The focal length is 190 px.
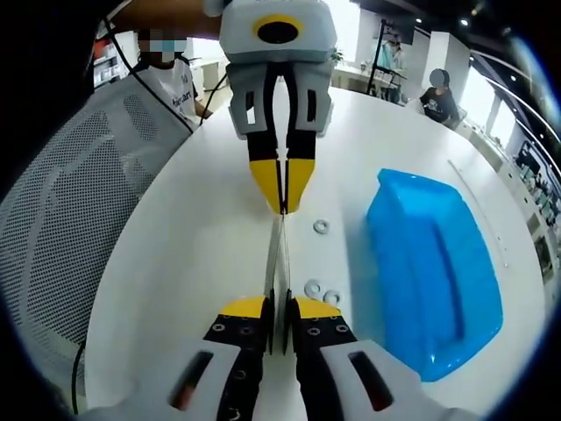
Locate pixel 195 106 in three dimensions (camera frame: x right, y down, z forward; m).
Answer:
(-0.467, -0.579, 0.791)

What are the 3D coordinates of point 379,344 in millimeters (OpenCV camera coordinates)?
(73, 96, 99)

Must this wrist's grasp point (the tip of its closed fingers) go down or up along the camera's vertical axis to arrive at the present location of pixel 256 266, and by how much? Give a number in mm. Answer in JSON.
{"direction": "up", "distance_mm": 22}

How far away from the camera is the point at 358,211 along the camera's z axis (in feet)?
0.594

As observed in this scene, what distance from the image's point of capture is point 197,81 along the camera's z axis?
2663 millimetres

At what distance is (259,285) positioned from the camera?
0.130 metres

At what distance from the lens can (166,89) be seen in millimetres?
518

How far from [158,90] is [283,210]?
0.282 meters

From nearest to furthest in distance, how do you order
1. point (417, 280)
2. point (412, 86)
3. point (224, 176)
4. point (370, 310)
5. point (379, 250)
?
point (417, 280), point (370, 310), point (379, 250), point (224, 176), point (412, 86)

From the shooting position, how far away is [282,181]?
0.206m

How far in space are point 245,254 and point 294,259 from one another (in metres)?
0.039

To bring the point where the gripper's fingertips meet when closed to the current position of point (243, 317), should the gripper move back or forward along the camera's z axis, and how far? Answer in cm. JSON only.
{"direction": "back", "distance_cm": 4.7}

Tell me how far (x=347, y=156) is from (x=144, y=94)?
32.3 centimetres

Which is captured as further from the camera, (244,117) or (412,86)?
(412,86)

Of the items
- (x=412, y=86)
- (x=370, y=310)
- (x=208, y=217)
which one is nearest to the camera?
(x=370, y=310)

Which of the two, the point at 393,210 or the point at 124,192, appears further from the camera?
the point at 124,192

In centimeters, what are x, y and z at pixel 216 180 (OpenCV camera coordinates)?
(-7.5, -4.0, 20.2)

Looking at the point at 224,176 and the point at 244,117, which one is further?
the point at 224,176

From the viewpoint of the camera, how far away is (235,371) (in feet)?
0.143

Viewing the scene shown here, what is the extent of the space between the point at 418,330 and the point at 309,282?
0.087 meters

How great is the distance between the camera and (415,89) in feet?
7.211

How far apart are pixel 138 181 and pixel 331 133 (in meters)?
0.320

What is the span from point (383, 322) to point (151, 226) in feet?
0.749

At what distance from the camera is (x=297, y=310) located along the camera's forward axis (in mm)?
89

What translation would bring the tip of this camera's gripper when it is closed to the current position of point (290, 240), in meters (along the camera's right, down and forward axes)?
(0.003, -0.040, 0.031)

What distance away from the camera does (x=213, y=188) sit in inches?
7.61

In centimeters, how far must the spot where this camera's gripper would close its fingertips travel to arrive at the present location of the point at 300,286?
1.4
